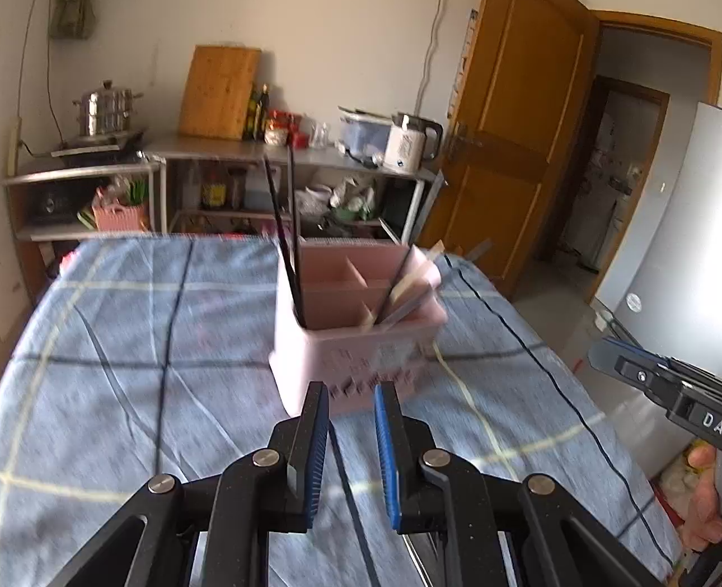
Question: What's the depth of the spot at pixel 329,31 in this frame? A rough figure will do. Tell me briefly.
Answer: The spot at pixel 329,31 sits about 4 feet away.

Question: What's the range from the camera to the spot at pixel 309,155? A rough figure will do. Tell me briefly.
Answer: Close to 4 feet.

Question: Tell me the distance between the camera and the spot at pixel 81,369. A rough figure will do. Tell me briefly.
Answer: Maybe 1 foot.

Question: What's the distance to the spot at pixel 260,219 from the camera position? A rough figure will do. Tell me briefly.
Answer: Somewhere near 5 feet.

